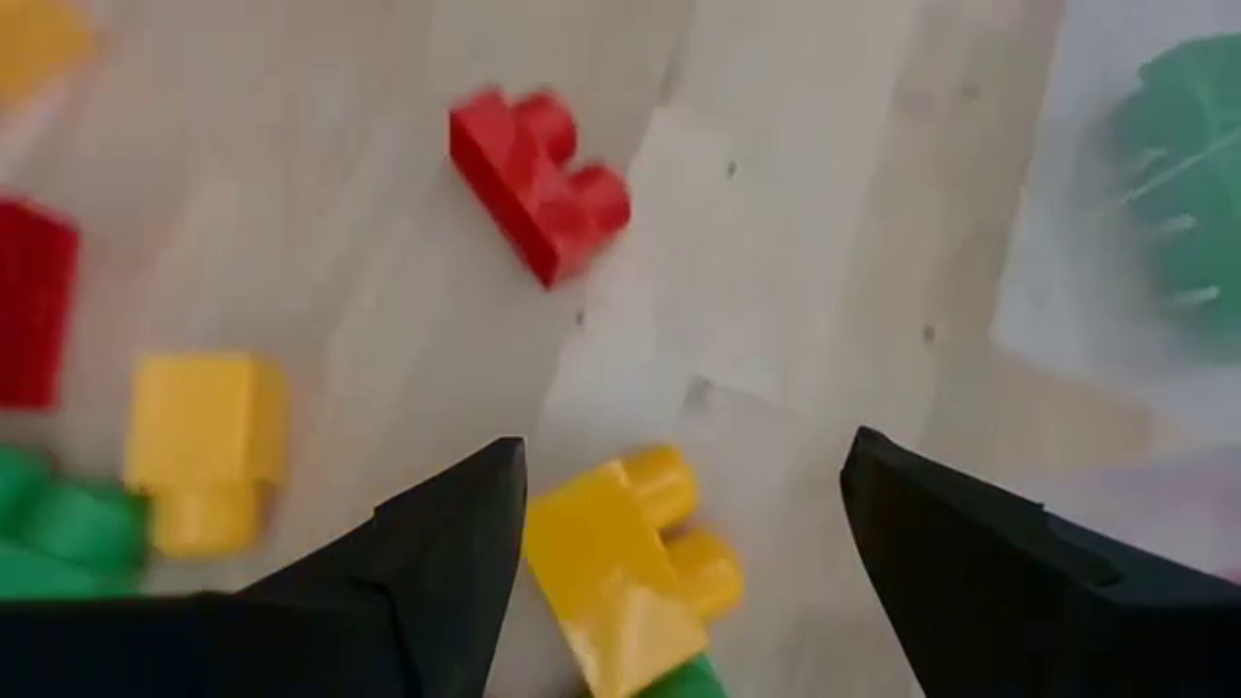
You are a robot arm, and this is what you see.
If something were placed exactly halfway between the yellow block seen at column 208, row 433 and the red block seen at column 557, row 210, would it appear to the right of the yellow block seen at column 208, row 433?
Yes.
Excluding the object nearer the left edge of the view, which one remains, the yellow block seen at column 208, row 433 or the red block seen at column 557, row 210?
The red block.
